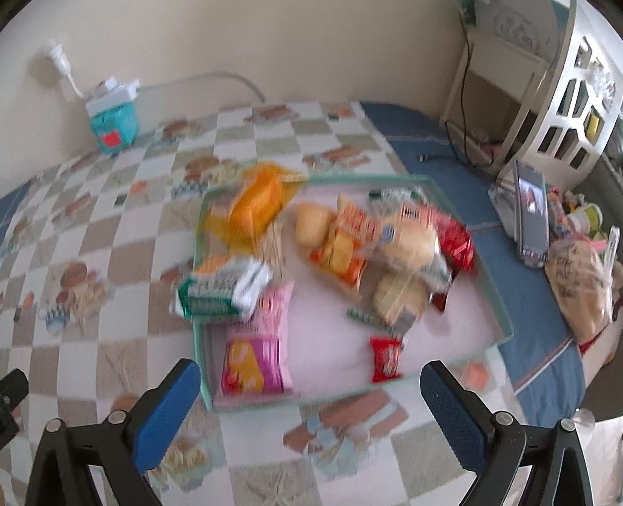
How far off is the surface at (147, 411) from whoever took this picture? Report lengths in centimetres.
It's about 5.9 cm away.
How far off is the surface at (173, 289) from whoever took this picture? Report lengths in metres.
The depth is 0.239 m.
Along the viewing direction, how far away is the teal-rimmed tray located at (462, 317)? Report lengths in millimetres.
242 mm or so.
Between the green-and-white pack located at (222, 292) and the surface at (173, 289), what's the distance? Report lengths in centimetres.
Close to 10.1 cm.
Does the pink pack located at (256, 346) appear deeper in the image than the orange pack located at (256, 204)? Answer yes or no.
No.
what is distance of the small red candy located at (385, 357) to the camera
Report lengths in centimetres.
The depth is 20.0 cm.
